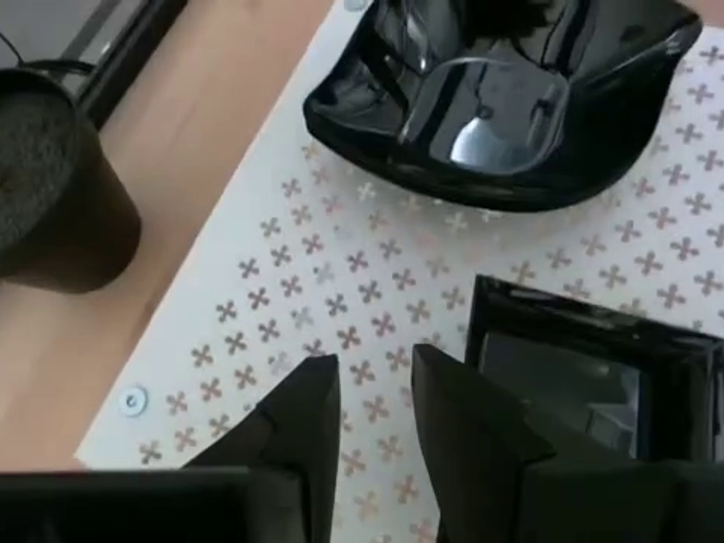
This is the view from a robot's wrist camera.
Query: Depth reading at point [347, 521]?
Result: 0.129 m
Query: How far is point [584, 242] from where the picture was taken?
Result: 0.153 m
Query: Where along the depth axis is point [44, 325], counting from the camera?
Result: 0.307 m
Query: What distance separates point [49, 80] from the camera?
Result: 0.252 m
